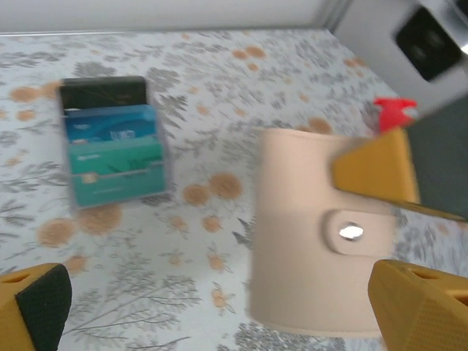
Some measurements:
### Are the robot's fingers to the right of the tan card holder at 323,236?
no

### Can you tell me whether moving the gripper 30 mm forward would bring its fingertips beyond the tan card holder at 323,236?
no

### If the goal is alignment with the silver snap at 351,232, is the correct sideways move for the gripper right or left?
right

